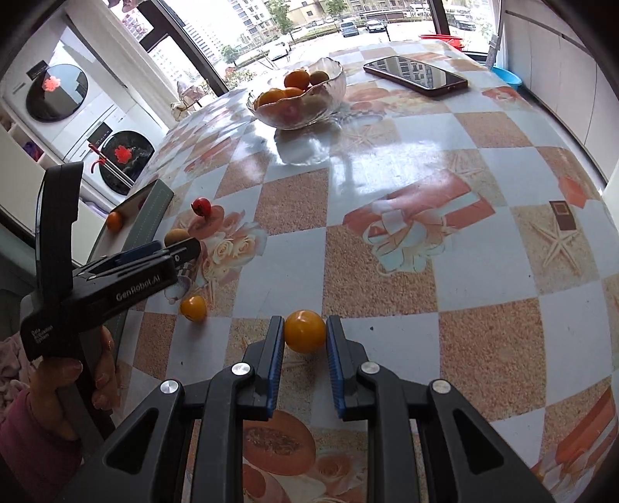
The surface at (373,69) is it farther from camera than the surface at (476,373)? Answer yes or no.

yes

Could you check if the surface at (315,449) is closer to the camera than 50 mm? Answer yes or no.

no

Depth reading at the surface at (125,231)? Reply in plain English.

Approximately 339 mm.

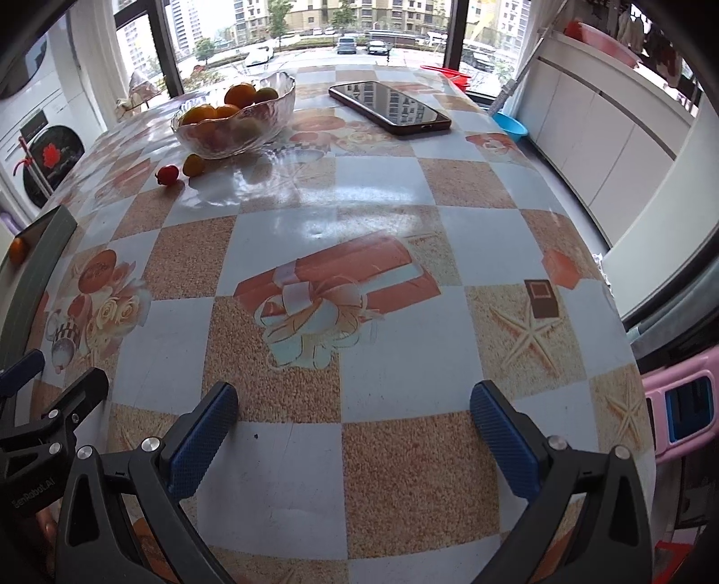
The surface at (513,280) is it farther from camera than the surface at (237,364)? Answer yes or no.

yes

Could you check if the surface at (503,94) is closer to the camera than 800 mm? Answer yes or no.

no

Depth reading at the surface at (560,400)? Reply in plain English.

Approximately 105 mm.

